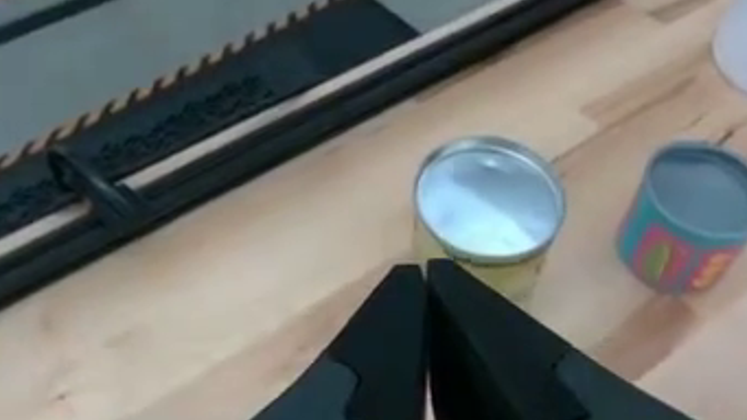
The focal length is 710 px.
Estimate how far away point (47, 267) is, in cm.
39.5
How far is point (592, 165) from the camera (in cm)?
45.3
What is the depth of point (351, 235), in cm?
42.1
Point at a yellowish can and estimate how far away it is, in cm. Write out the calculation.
Location: (491, 202)
Edge pixels: (417, 180), (555, 237)
Span in pixels = √((555 − 417)² + (237 − 180)²) = 149 px
Actual span ≈ 6.5 cm
Depth = focal length × actual span / span in pixels = 710 × 6.5 / 149 = 31.0 cm
